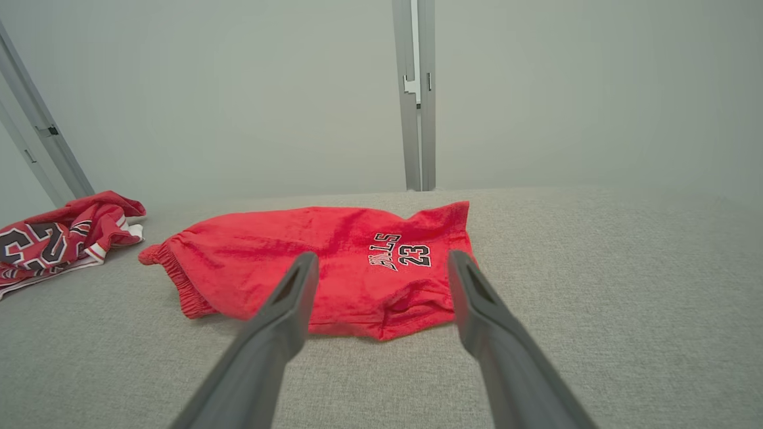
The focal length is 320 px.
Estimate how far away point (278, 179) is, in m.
0.88
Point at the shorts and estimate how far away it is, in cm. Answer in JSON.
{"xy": [346, 237], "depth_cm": 34.2}
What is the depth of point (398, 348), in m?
0.26
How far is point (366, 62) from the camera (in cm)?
69.7
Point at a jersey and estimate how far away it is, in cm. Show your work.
Location: (43, 244)
Opposite edges: (44, 213), (66, 272)
Apparent size = √((66 − 44)² + (272 − 213)²) = 63 px
Real size ≈ 8.6 cm
Depth = focal length × real size / apparent size = 320 × 8.6 / 63 = 43.7 cm
